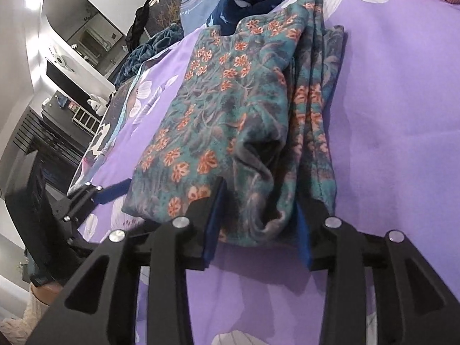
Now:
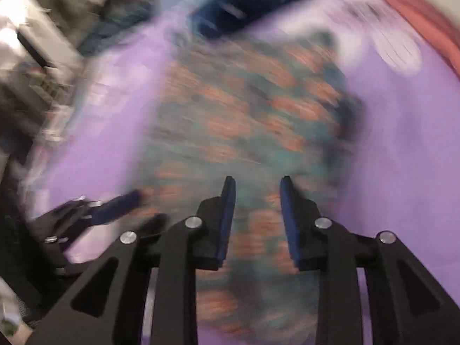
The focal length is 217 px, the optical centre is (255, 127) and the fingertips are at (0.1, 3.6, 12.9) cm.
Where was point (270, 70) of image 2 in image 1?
[267, 29]
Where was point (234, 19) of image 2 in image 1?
[240, 9]
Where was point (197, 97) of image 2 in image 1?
[211, 65]
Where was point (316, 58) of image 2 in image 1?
[303, 12]
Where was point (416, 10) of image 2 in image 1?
out of view
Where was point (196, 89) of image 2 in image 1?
[210, 61]
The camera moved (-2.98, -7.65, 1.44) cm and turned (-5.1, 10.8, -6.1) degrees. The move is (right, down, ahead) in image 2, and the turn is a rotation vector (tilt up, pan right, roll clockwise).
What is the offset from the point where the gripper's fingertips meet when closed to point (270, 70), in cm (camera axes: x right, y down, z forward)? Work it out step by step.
Same point in image 1: (267, 29)
Lens distortion: too large to triangulate
Depth: about 20.7 cm
Right of the camera: about 1.4 cm
Down from the camera: about -5.6 cm
Offset = (right, down, depth) - fingertips = (1.4, -5.6, 20.7) - (0.1, 3.6, 12.9) = (1.3, -9.2, 7.8) cm
If I closed now, would that point be between the fingertips? no
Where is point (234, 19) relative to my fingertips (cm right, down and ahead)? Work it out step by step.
Same point in image 1: (240, 9)
Lens distortion: too large to triangulate
Depth: about 29.7 cm
Right of the camera: about -3.3 cm
Down from the camera: about -16.2 cm
Offset = (right, down, depth) - fingertips = (-3.3, -16.2, 29.7) - (0.1, 3.6, 12.9) = (-3.4, -19.8, 16.8) cm
If I closed now, would that point be between the fingertips? no
